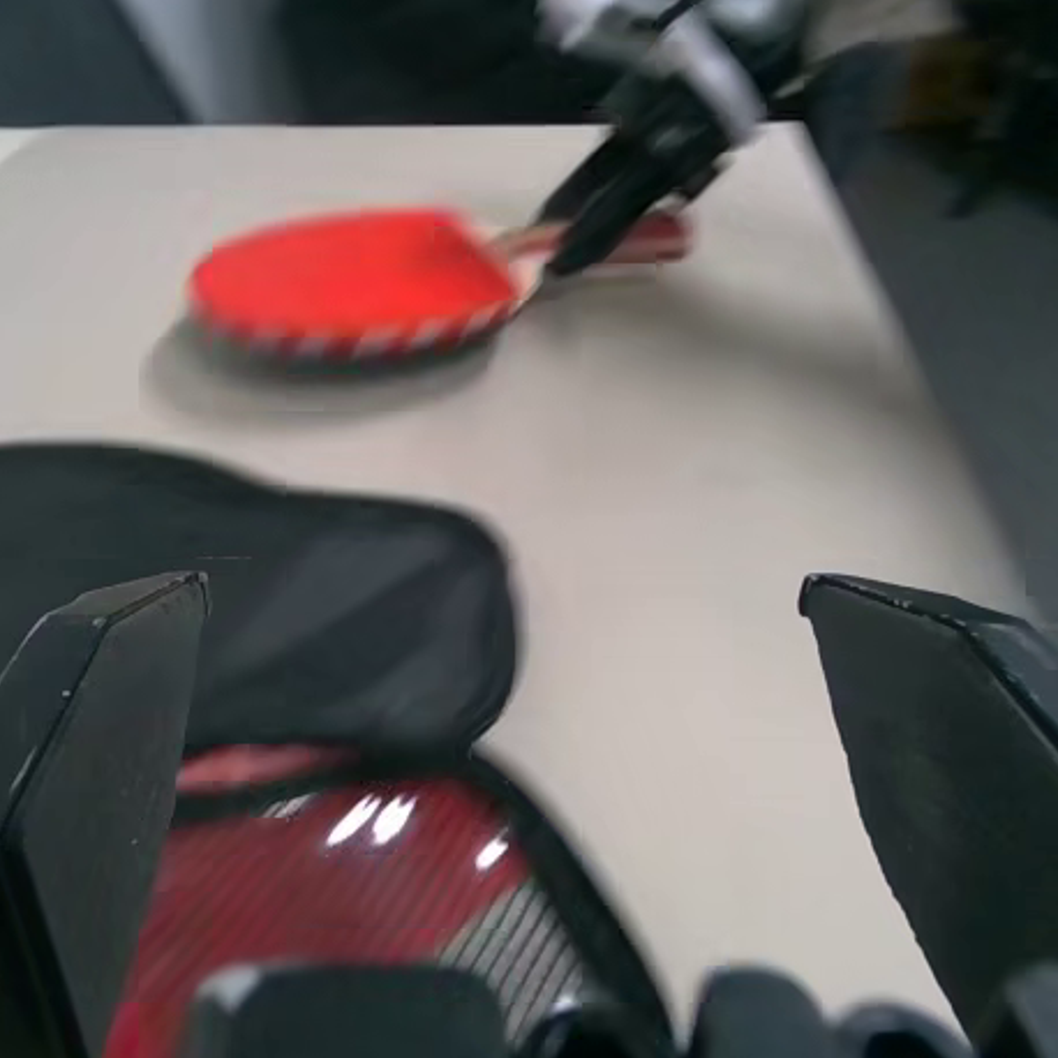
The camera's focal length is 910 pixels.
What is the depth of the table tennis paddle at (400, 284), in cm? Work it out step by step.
Actual size ≈ 16.8 cm
Edge pixels: (188, 284), (539, 284)
Apparent size = 539 − 188 = 351 px
Distance from the camera = focal length × actual size ÷ apparent size = 910 × 16.8 ÷ 351 = 43.6 cm
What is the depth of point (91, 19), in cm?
87.8
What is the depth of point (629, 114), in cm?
41.3
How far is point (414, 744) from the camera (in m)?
0.246
